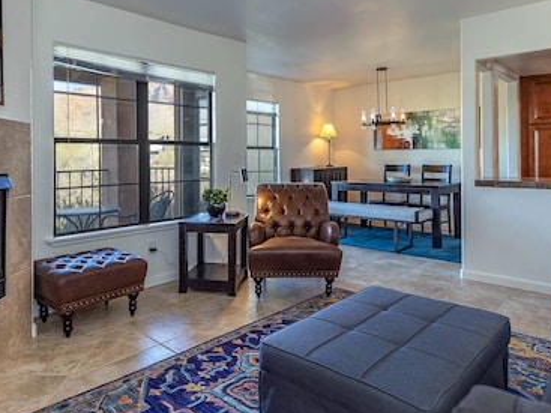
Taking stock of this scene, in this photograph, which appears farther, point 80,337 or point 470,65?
point 470,65

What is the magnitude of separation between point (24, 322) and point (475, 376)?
2.66 meters

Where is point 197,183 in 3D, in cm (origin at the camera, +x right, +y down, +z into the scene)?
(-87, -26, 450)

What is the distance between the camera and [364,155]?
778cm

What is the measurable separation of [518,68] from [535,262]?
9.10 feet

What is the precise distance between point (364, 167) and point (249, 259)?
15.6 feet

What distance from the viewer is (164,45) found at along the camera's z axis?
3873mm

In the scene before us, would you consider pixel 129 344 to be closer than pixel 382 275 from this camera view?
Yes

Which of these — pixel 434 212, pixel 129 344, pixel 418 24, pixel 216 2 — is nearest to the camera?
pixel 129 344

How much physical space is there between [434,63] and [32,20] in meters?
5.12

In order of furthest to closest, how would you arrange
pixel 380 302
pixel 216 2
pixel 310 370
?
1. pixel 216 2
2. pixel 380 302
3. pixel 310 370

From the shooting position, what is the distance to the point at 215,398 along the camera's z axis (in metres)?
2.16

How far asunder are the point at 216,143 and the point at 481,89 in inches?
113

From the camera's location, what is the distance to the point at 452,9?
364 centimetres

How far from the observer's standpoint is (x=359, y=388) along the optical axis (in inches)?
59.0

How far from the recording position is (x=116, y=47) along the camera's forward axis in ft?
11.5

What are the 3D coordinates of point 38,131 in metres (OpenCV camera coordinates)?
(-1.88, -0.60, 3.11)

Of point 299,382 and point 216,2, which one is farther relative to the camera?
point 216,2

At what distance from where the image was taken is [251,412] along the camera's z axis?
207 centimetres

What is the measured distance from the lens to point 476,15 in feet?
12.5

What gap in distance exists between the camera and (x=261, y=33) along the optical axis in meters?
4.31

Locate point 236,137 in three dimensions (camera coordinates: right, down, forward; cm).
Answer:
(-46, -81, 466)

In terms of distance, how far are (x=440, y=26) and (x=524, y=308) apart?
108 inches
